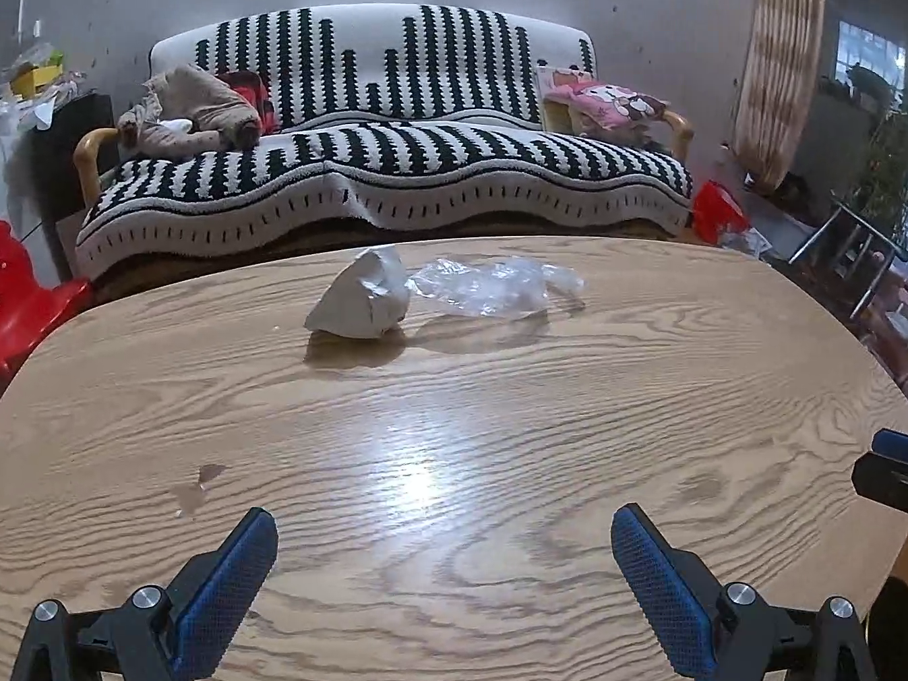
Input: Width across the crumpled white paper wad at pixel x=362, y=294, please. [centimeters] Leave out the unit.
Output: 6.0
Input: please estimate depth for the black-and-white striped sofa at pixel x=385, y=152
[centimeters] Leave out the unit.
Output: 78.4
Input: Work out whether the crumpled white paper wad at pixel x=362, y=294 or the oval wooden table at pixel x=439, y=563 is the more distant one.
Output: crumpled white paper wad
